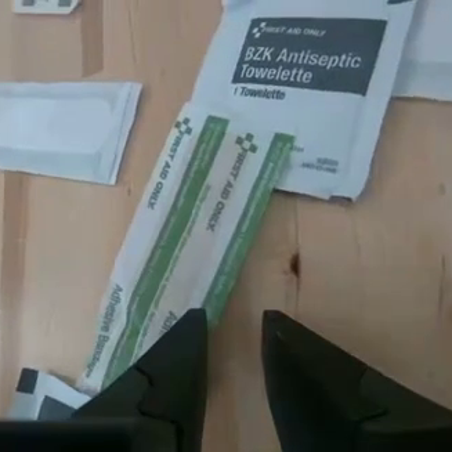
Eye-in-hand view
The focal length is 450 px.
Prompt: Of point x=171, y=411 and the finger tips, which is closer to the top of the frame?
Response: the finger tips

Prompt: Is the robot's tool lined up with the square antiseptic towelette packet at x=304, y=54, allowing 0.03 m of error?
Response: no

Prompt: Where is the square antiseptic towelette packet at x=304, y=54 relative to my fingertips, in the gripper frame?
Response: right: 0.016 m, up: 0.062 m, forward: 0.027 m

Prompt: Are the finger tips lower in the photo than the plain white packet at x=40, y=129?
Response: yes

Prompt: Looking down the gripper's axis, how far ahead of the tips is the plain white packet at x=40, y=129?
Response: 0.058 m

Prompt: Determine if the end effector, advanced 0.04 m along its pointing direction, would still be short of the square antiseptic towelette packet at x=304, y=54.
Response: no

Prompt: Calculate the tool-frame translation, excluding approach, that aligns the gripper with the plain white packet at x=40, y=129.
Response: left: 0.063 m, up: 0.040 m

